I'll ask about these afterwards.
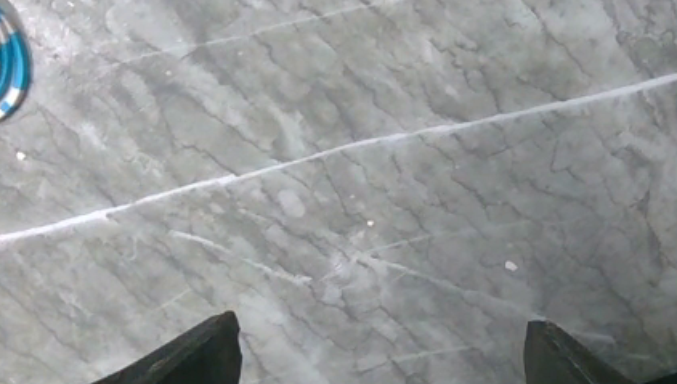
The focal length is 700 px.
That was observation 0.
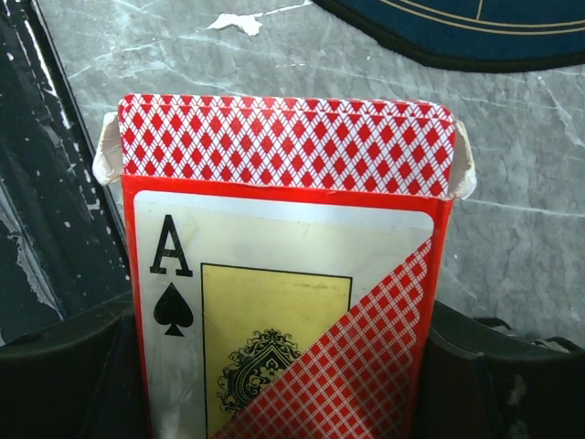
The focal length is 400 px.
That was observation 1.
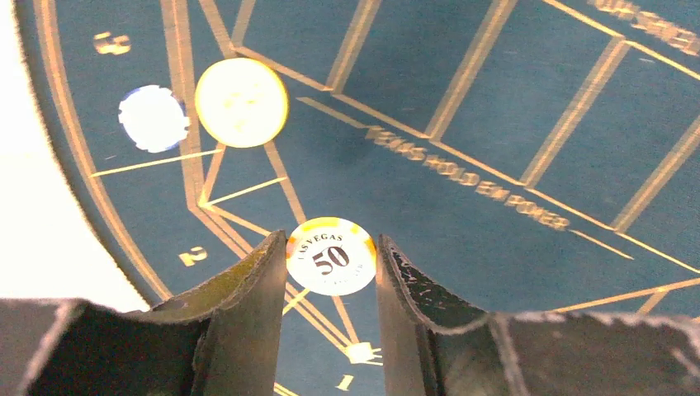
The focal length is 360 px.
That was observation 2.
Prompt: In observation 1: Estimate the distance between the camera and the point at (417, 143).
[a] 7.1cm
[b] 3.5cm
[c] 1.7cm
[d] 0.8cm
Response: [a]

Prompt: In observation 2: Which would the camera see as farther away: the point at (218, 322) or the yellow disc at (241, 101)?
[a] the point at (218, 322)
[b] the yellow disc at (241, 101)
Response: [b]

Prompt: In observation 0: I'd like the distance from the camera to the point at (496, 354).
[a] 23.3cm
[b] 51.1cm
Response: [a]

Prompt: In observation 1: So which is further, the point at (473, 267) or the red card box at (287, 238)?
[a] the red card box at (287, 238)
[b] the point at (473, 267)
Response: [b]

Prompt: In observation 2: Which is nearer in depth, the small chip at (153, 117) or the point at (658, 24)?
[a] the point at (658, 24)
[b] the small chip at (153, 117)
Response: [a]

